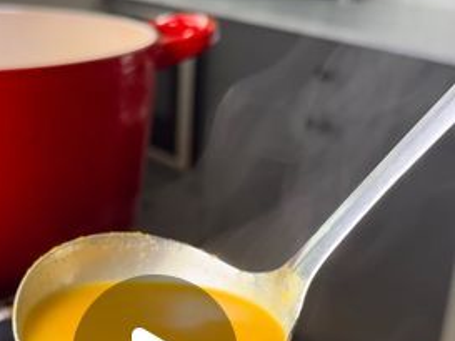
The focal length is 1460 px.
- Estimate depth: the red pot handle near (184, 37). [cm]
- ~107.8 cm
